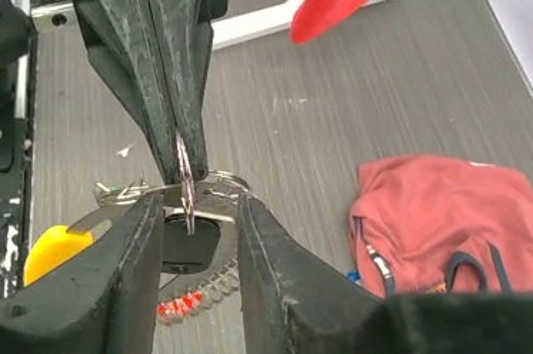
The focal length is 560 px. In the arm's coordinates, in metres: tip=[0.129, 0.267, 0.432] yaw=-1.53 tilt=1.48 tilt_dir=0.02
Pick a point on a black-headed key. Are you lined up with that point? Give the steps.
Black-headed key: at (193, 247)
Spot straight below the gripper: (170, 268)
Offset right in the picture ≈ 0.007 m
Offset up in the picture ≈ 0.007 m
Picture right, in the arm's axes = (cos(yaw), sin(yaw)) = (cos(-1.53), sin(-1.53)) = (0.041, -0.999)
Picture up, in the arm's axes = (-sin(yaw), cos(yaw)) = (0.999, 0.041)
Move = offset right × picture right + offset up × picture up = 0.007 × (0.041, -0.999) + 0.007 × (0.999, 0.041) = (0.007, -0.007) m
Goal = tip + move = (0.129, 0.267) + (0.007, -0.007) = (0.136, 0.260) m
Distance to move = √(0.007² + (-0.007)²) = 0.010 m
Lined up (within 0.02 m)? 0.010 < 0.02, so yes
